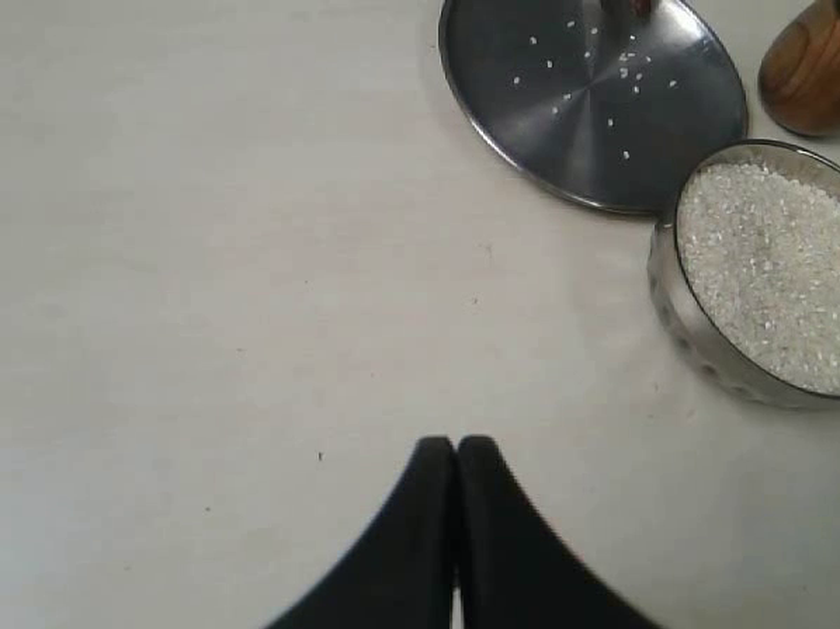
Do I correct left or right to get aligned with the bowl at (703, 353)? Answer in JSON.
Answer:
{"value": "right"}
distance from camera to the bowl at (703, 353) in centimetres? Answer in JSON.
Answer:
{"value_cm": 32.6}
